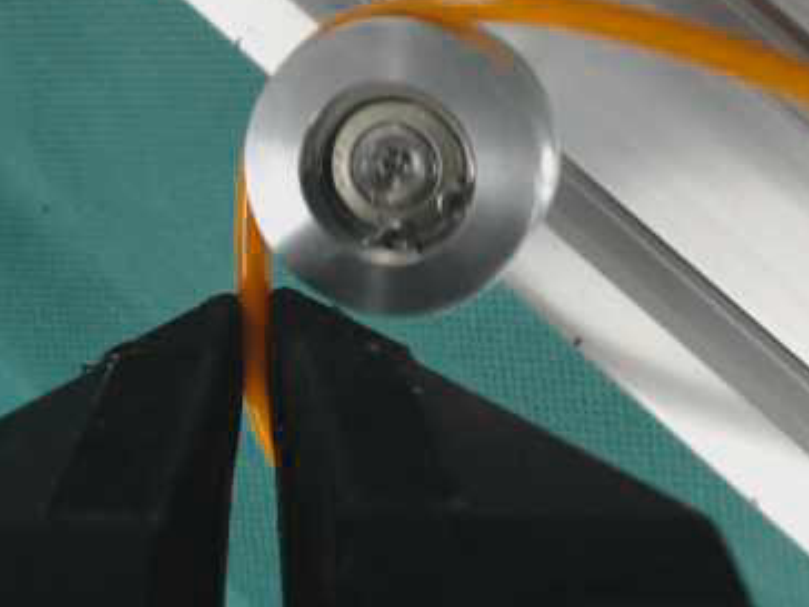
Query: Before the grasp: does the small round silver pulley-like shaft fit within a 80 millimeters grip aperture?
Result: Yes.
